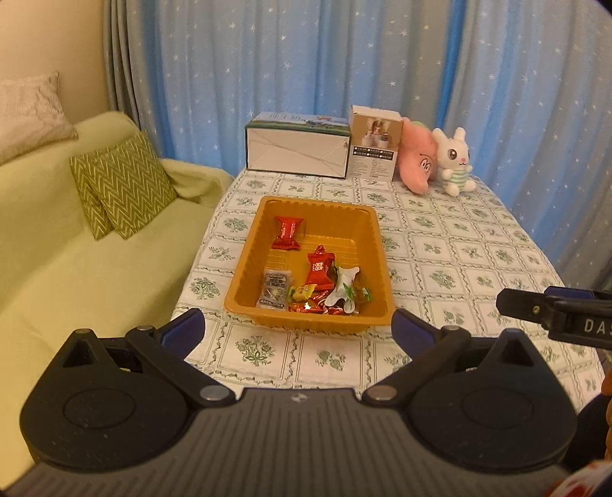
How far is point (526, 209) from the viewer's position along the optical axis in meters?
0.88

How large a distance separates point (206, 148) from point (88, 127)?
0.60m

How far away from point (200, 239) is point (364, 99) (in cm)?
80.1

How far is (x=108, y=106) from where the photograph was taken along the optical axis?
1.20 metres

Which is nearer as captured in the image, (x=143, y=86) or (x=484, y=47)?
(x=484, y=47)

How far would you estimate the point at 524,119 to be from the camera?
2.351ft

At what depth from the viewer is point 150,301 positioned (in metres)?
0.82

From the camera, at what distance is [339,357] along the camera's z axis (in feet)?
1.17

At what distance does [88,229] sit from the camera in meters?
1.01

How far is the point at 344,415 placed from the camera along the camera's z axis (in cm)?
5.3

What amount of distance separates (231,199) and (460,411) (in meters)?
0.63

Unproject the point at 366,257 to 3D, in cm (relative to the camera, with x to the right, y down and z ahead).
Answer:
(11.4, 2.5, 47.1)

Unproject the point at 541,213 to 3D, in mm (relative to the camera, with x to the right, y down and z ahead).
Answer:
(981, -115, 843)

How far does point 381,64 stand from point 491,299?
812 mm

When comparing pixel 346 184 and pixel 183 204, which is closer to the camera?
pixel 346 184

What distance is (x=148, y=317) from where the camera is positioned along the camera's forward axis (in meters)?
0.80

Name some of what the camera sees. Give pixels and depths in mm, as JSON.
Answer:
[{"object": "orange tray", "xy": [377, 245], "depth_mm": 444}]

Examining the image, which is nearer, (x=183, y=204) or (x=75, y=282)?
(x=75, y=282)
